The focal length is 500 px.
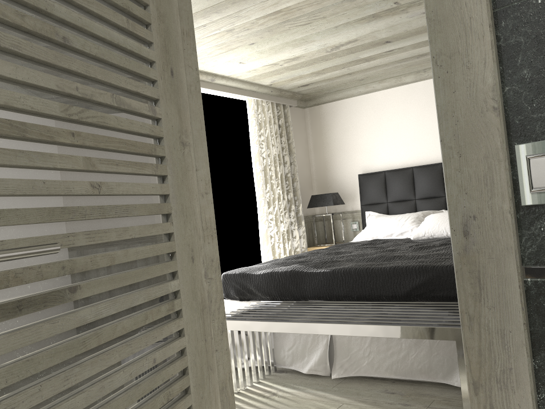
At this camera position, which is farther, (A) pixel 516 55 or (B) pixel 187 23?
(B) pixel 187 23

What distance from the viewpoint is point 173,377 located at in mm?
1726

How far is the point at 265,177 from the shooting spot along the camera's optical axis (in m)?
6.30

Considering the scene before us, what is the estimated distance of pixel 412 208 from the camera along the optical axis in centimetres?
612

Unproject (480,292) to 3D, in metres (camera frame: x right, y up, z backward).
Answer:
(0.46, -0.20, -1.05)

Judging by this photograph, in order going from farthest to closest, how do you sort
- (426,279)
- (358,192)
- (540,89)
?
(358,192) > (426,279) > (540,89)

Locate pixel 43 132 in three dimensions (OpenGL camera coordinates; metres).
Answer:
(-0.54, 0.17, -1.29)

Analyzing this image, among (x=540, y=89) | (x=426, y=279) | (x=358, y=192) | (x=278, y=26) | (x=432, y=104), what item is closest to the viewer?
(x=540, y=89)

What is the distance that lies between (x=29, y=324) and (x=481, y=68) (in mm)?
1148

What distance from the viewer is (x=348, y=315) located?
10.2 ft

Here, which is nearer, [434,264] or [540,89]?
[540,89]

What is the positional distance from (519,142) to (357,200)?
5840 mm

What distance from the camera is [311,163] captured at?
723 centimetres

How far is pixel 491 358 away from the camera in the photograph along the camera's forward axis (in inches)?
41.2

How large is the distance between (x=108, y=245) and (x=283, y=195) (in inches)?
199

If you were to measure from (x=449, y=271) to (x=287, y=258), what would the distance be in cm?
191

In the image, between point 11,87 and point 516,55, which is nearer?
point 516,55

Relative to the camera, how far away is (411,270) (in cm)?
327

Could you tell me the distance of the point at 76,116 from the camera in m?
1.40

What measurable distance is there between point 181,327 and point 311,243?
17.7 ft

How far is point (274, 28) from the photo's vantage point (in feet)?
13.9

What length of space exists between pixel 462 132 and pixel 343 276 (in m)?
2.64

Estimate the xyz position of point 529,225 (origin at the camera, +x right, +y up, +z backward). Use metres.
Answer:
(0.53, -0.04, -0.98)
